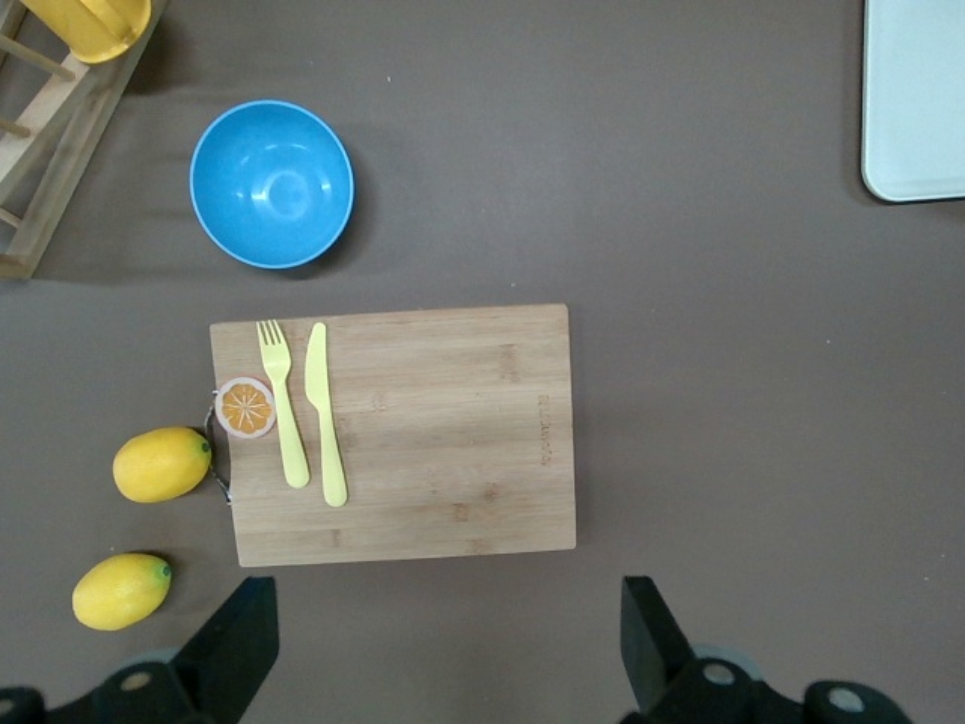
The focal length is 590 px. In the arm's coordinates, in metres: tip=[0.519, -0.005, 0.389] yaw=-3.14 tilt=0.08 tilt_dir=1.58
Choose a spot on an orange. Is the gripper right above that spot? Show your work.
Orange: at (243, 400)
Going straight down, the gripper lands at: (476, 366)
Gap right in the image ≈ -0.217 m
Gap up in the image ≈ -0.027 m
Image right, in the arm's axes = (cos(yaw), sin(yaw)) = (cos(-3.14), sin(-3.14)) = (-1.000, -0.002)
Image up, in the arm's axes = (-sin(yaw), cos(yaw)) = (0.002, -1.000)
Move = gap right × image right + gap up × image up = -0.217 × (-1.000, -0.002) + (-0.027) × (0.002, -1.000) = (0.217, 0.027) m
Target = tip + move = (0.519, -0.005) + (0.217, 0.027) = (0.736, 0.022) m
Length of the move = √(0.217² + 0.027²) = 0.219 m
Lined up (within 0.02 m)? 0.219 ≥ 0.02, so no
